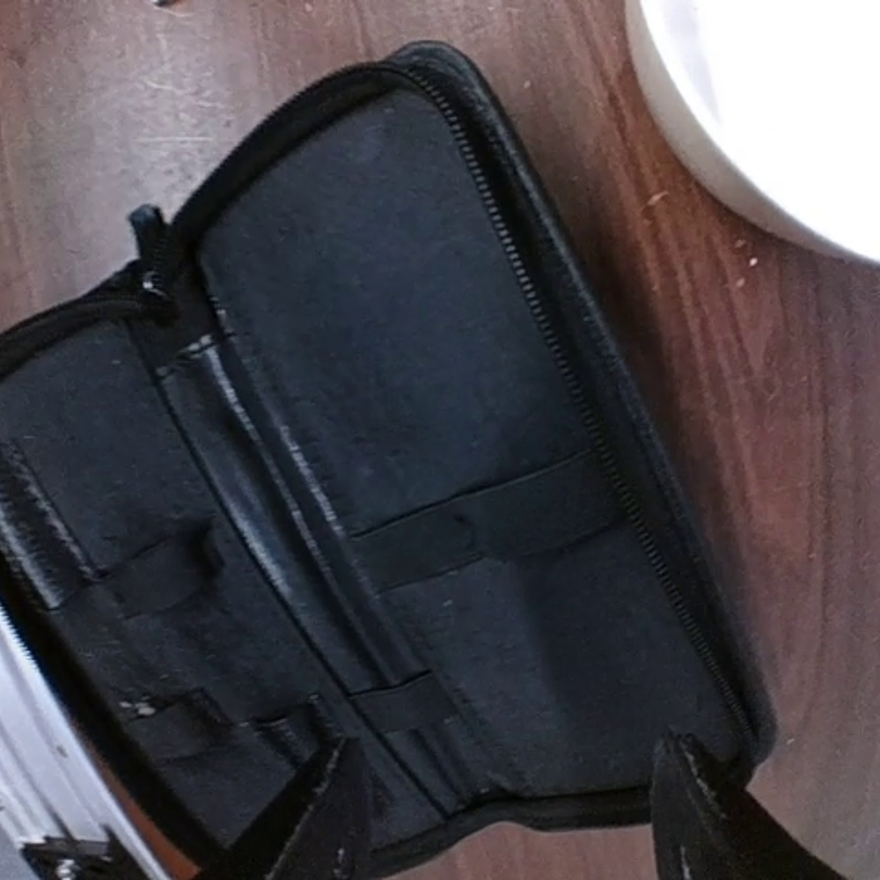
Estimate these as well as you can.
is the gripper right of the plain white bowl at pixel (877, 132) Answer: No
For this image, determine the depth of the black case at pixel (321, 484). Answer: 16.5 centimeters
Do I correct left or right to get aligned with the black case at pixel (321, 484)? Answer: Left
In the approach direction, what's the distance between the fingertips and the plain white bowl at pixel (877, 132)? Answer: 5.8 centimeters
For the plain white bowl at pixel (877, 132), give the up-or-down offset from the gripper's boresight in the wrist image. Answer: Up 10.4 centimeters
